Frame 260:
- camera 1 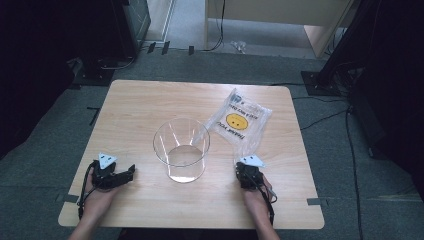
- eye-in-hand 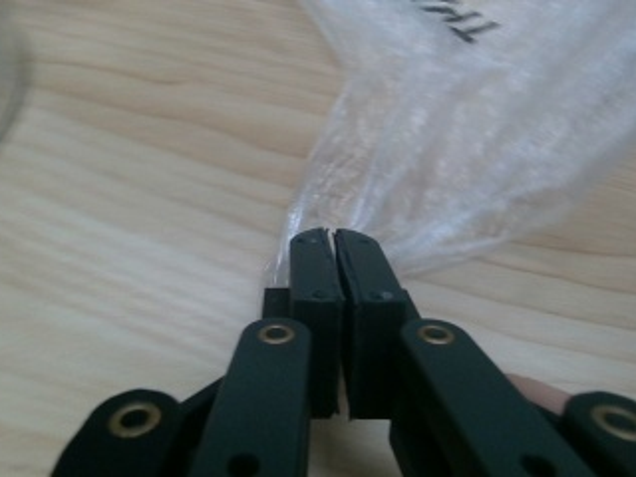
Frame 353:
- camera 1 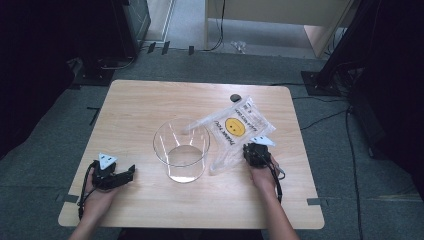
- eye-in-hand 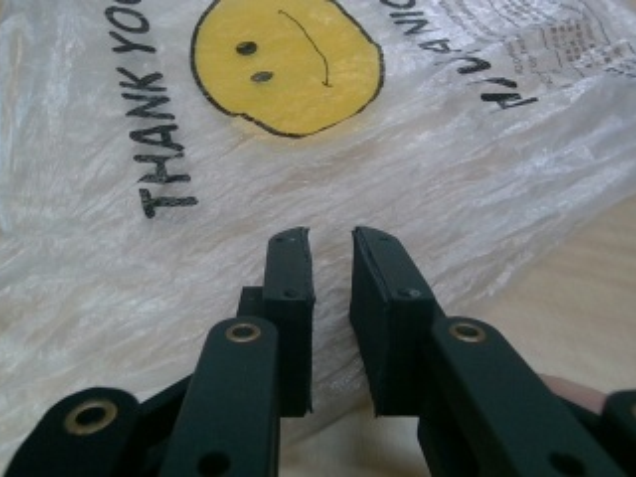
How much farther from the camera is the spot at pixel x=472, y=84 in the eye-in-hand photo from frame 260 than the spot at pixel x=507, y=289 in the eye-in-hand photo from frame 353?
53 mm.

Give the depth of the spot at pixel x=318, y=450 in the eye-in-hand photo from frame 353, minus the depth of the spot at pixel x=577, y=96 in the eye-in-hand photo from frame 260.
-75 mm.

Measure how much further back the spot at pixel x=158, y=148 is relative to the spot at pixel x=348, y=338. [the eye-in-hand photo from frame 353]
About 37 mm.

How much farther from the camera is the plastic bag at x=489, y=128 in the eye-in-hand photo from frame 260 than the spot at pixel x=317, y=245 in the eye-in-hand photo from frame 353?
36 mm.

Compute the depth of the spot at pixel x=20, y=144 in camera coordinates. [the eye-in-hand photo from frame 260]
About 133 mm.

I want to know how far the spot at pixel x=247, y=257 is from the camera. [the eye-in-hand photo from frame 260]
About 120 mm.

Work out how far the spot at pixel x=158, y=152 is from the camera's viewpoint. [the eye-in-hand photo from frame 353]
About 130 mm.

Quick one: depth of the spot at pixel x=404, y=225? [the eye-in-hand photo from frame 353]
About 114 mm.

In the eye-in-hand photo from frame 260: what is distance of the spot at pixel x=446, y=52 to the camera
About 162 mm.

